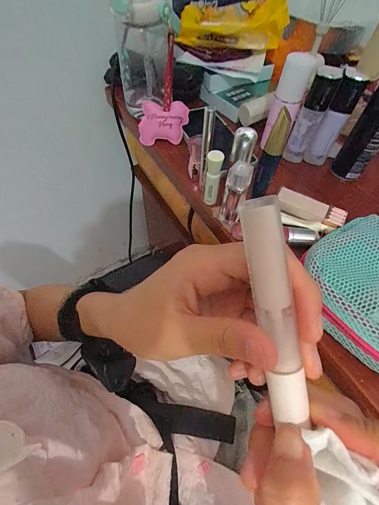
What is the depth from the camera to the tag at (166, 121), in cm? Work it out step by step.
Edges: (139, 123), (187, 123)
Physical span parallel to the image plane ≈ 7.6 cm
Span in the image = 187 - 139 = 48 px
Focal length ≈ 260 px
Distance = focal length * physical span / span in the image = 260 * 7.6 / 48 = 41.2 cm
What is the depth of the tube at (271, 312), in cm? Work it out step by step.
Edges: (257, 197), (294, 423)
Physical span parallel to the image plane ≈ 9.2 cm
Span in the image = sqrt((294 - 257)^2 + (423 - 197)^2) = 229 px
Distance = focal length * physical span / span in the image = 260 * 9.2 / 229 = 10.4 cm
